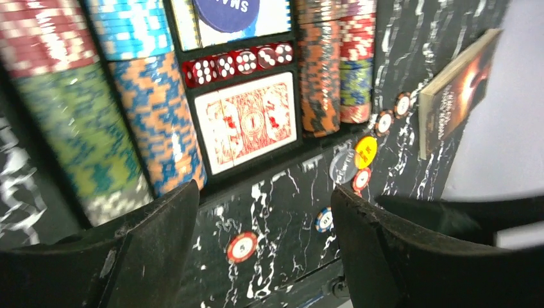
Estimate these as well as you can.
Depth reading at the point at (530,221)?
Options: 35 cm | 19 cm | 10 cm
19 cm
How far is the point at (407,198) from me, looking through this camera?
Options: 11 cm | 5 cm | 24 cm
24 cm
Can you see whether the point at (311,227) or the point at (351,16) is farther from the camera?
Options: the point at (351,16) | the point at (311,227)
the point at (311,227)
What distance is the point at (355,169) from the camera at?
Options: 74 cm | 39 cm | 21 cm
39 cm
Now determine: the point at (474,131) or the point at (405,74), which is farther from the camera?
Options: the point at (474,131) | the point at (405,74)
the point at (474,131)
